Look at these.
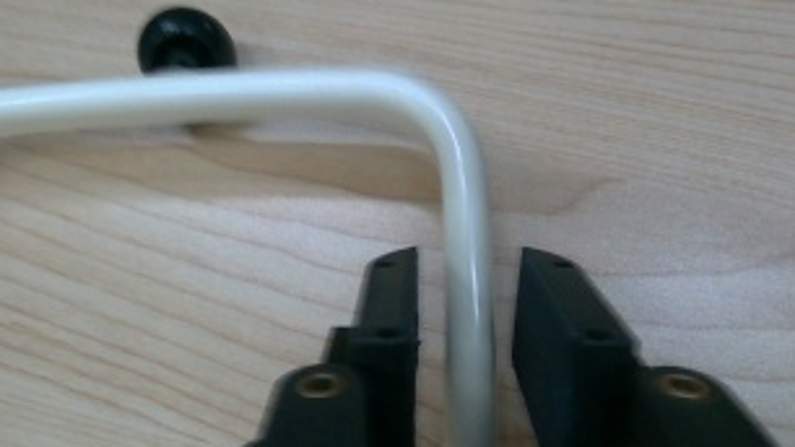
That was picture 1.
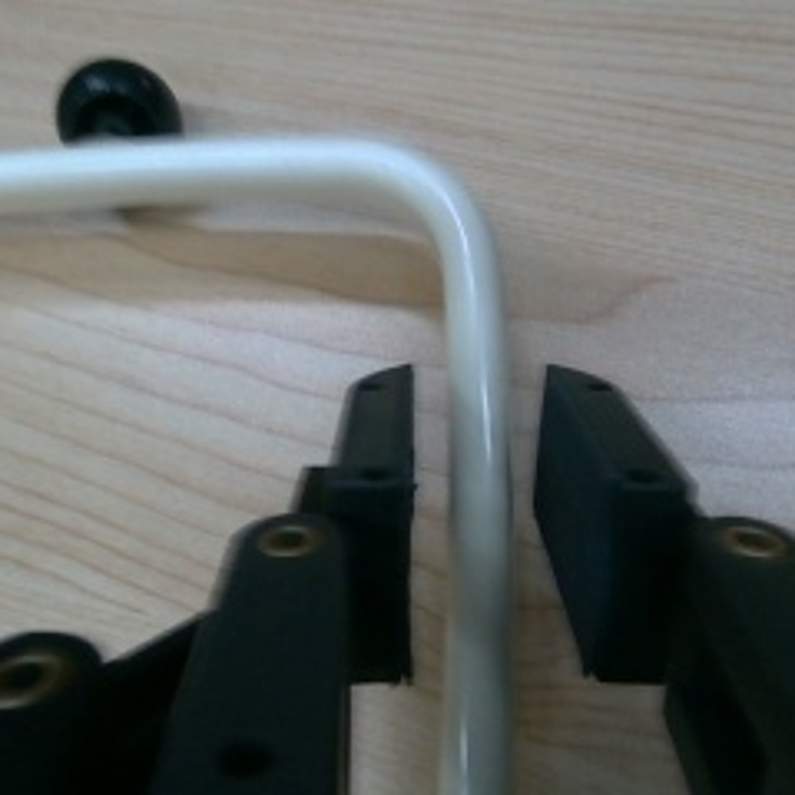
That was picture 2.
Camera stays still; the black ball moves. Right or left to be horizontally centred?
Right.
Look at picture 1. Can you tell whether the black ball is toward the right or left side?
Left.
